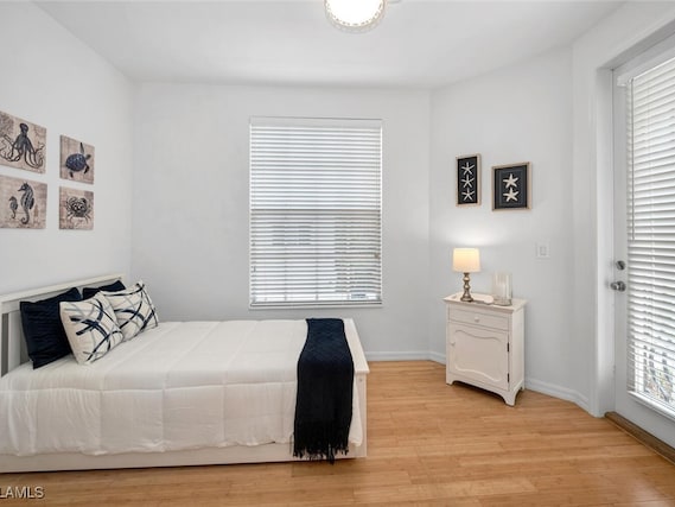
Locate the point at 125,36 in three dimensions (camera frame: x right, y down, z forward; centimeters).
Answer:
(-160, -164, 245)

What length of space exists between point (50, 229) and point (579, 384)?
4.03 meters

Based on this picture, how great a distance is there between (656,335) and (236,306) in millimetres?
3240

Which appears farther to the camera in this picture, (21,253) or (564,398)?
(564,398)

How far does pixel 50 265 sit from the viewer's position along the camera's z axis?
225cm

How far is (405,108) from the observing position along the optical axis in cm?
330

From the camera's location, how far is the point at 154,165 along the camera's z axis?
3.17 meters

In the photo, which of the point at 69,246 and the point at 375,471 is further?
the point at 69,246

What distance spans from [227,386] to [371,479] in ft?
3.05

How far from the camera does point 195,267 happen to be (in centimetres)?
321

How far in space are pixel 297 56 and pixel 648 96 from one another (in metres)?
2.48

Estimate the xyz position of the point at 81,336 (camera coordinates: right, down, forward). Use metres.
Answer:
(-1.47, 0.48, 1.88)

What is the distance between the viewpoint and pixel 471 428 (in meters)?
2.18

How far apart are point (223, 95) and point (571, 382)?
13.1 ft

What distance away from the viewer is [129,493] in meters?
1.65

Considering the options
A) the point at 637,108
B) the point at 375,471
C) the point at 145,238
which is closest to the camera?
the point at 375,471

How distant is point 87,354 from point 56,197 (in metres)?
1.21

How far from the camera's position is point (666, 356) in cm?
192

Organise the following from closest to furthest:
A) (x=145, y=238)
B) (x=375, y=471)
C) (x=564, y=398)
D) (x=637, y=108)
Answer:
(x=375, y=471) < (x=637, y=108) < (x=564, y=398) < (x=145, y=238)

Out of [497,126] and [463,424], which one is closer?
[463,424]

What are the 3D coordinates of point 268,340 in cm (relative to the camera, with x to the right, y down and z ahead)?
(-49, 62, 232)

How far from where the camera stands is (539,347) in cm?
270

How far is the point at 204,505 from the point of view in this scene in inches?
62.0
